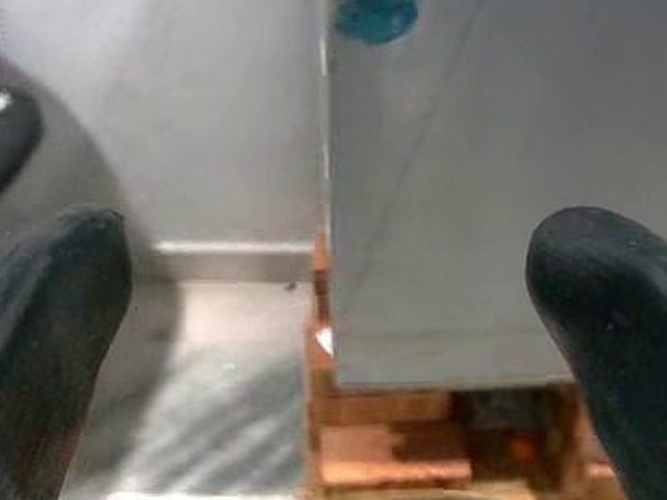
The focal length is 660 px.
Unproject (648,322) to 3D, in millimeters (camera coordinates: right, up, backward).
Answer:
(35, -8, -75)

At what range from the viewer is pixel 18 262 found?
72 mm

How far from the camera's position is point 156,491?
94.6cm

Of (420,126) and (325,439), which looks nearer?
(420,126)

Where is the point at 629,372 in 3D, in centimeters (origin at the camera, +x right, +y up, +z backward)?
(3.4, -1.4, -8.0)

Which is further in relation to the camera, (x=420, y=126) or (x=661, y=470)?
(x=420, y=126)

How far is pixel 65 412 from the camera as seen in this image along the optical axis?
3.15 inches

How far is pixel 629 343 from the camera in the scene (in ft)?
0.260

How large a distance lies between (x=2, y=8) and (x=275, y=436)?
79.5 cm

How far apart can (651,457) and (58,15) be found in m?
1.104

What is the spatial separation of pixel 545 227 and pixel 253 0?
3.228ft

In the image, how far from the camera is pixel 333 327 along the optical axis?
79.2 centimetres

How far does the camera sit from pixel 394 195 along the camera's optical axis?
67.6cm

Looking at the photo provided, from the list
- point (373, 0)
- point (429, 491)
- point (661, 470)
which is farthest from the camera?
point (429, 491)

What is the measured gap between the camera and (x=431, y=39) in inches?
22.79

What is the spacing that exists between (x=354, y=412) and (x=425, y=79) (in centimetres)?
52.0

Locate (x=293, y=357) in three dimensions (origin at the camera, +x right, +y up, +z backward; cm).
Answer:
(-7.0, -18.5, -115.5)

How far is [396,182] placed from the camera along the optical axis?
0.666m

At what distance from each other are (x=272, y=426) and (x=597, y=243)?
99.6 centimetres

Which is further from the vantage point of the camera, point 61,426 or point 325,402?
point 325,402

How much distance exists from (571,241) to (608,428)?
0.025 metres

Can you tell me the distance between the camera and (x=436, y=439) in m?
0.947

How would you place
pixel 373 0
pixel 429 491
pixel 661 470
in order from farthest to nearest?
pixel 429 491 > pixel 373 0 > pixel 661 470
